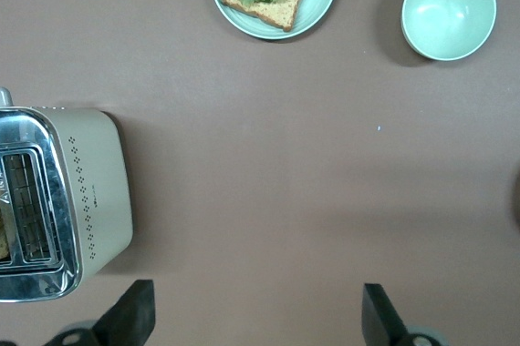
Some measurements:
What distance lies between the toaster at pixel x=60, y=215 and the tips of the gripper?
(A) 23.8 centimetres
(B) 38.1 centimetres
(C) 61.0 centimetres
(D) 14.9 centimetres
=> B
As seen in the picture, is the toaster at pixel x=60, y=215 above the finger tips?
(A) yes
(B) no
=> A
